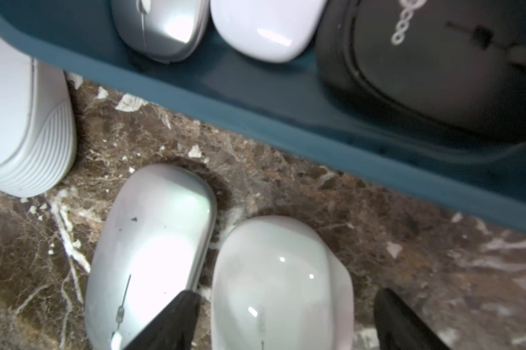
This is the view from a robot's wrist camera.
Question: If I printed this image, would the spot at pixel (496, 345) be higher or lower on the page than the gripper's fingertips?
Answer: Lower

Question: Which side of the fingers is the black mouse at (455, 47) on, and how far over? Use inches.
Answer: Right by 2.3in

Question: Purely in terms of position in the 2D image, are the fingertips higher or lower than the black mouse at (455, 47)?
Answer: Lower

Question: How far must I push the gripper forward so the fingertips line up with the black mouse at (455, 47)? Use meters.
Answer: 0.026m

